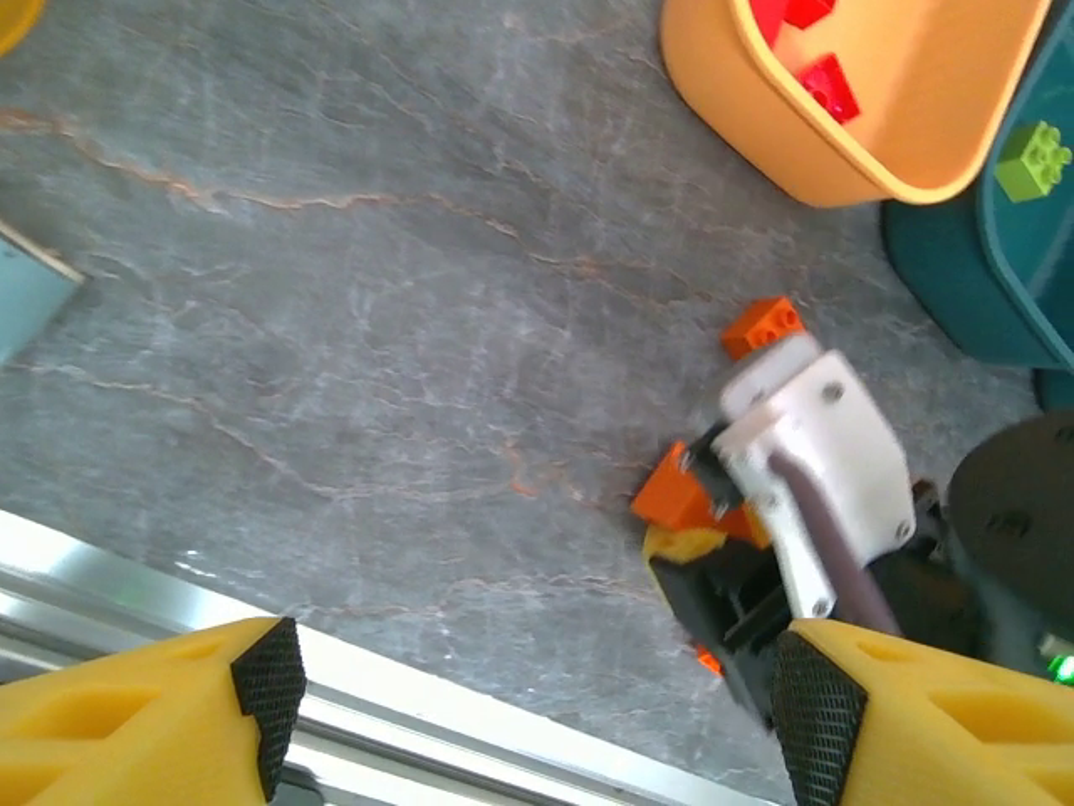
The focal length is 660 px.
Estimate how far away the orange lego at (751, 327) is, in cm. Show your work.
True span ≈ 3.6 cm
Opposite edges: (721, 342), (793, 309)
Apparent span = √((793 − 721)² + (342 − 309)²) = 79 px
Distance = focal length × true span ÷ apparent span = 660 × 3.6 ÷ 79 = 30.1 cm
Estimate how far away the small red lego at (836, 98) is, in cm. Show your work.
True span ≈ 3.1 cm
Opposite edges: (814, 64), (850, 118)
Apparent span = √((850 − 814)² + (118 − 64)²) = 65 px
Distance = focal length × true span ÷ apparent span = 660 × 3.1 ÷ 65 = 31.5 cm
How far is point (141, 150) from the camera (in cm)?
22.3
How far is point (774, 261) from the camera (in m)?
0.337
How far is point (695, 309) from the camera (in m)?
0.318
